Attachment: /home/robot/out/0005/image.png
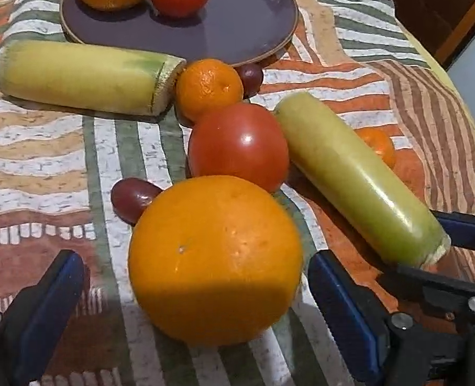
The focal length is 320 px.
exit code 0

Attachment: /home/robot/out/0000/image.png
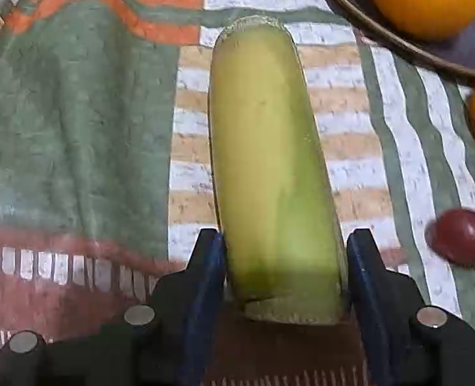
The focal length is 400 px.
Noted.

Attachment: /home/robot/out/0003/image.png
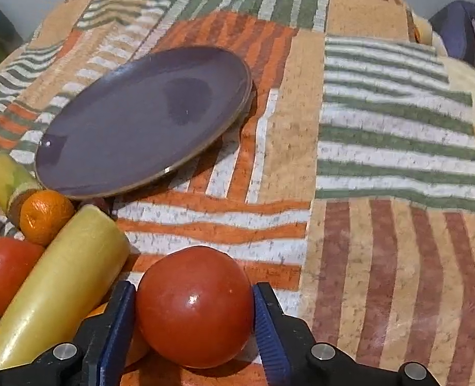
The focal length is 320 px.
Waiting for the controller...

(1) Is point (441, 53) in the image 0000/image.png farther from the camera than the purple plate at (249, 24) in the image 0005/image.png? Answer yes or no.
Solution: No.
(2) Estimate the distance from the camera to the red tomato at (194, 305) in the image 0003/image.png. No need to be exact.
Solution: About 0.10 m.
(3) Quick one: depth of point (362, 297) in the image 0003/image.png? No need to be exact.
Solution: About 0.13 m.
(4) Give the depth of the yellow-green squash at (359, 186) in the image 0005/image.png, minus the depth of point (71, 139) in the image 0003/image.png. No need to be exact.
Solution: -0.11 m.
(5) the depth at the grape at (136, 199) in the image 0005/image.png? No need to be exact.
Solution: About 0.13 m.
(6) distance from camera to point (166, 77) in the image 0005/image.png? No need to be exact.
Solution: About 0.15 m.
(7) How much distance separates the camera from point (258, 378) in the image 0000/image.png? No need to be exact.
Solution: About 0.12 m.
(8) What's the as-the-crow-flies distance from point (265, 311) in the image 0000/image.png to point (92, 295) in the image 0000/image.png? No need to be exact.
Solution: About 0.05 m.
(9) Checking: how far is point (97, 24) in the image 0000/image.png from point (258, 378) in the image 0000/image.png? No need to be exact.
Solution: About 0.14 m.
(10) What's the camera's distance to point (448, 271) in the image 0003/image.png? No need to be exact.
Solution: About 0.12 m.
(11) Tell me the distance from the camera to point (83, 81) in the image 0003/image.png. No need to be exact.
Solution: About 0.31 m.
